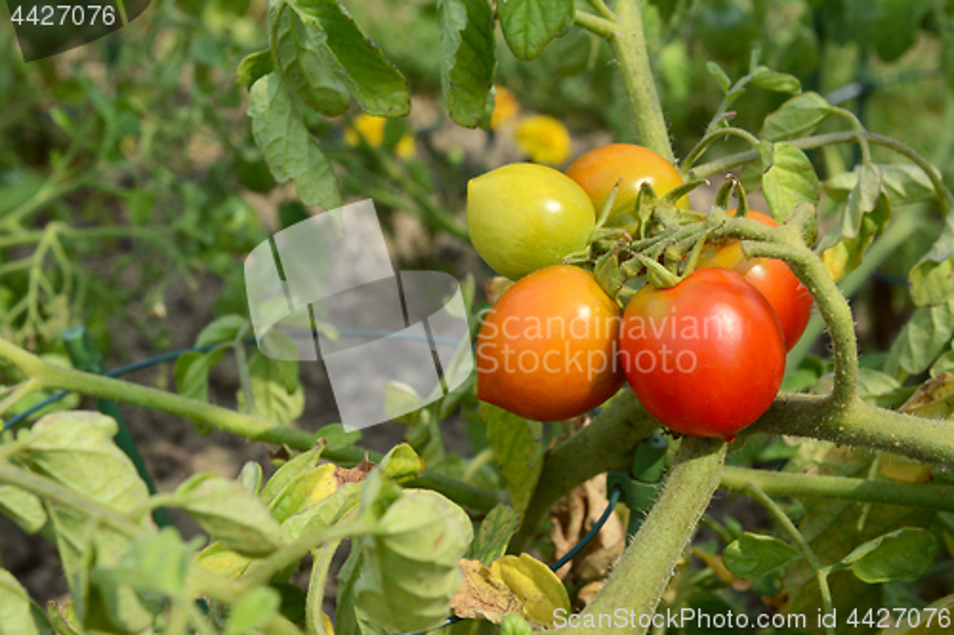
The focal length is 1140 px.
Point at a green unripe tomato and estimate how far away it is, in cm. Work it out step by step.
Position in the image: (527, 218)
Endpoints: (468, 218), (594, 218)
Span in the image = 594 - 468 = 126 px
Real span ≈ 4.1 cm
Depth = focal length × real span / span in the image = 1140 × 4.1 / 126 = 37.1 cm
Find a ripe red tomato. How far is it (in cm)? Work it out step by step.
Position in the image: (703, 353)
Endpoints: (649, 285), (754, 420)
Span in the image = √((754 - 649)² + (420 - 285)²) = 171 px
Real span ≈ 5.0 cm
Depth = focal length × real span / span in the image = 1140 × 5.0 / 171 = 33.3 cm
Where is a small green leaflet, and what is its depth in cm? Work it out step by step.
Position in the image: (290, 143)
Endpoints: (256, 82), (329, 208)
Span in the image = √((329 - 256)² + (208 - 82)²) = 146 px
Real span ≈ 5.1 cm
Depth = focal length × real span / span in the image = 1140 × 5.1 / 146 = 39.8 cm
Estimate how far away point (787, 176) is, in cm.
39.3
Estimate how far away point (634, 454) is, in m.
0.43
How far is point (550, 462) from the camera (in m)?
0.45
